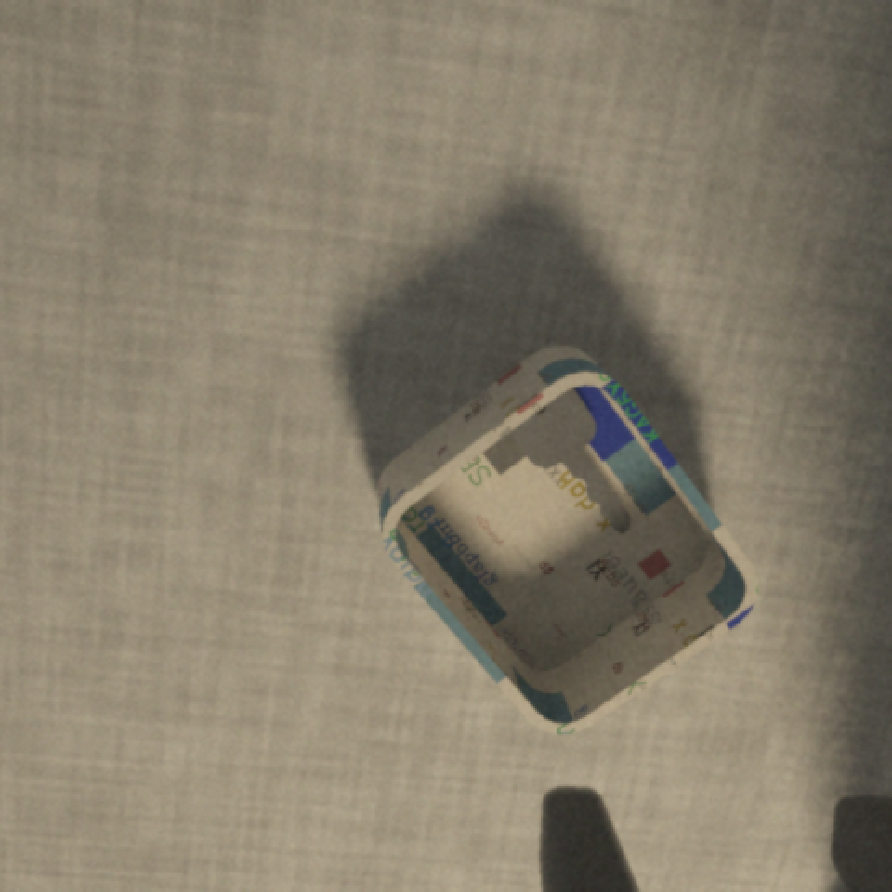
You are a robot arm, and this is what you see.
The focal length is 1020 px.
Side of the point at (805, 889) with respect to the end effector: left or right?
right
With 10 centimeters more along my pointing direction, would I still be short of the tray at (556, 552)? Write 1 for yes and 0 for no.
1
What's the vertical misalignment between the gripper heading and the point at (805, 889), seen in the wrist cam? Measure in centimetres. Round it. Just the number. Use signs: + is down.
16
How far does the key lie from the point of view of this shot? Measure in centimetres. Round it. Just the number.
30
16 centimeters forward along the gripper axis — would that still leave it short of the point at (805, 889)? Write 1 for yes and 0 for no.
1
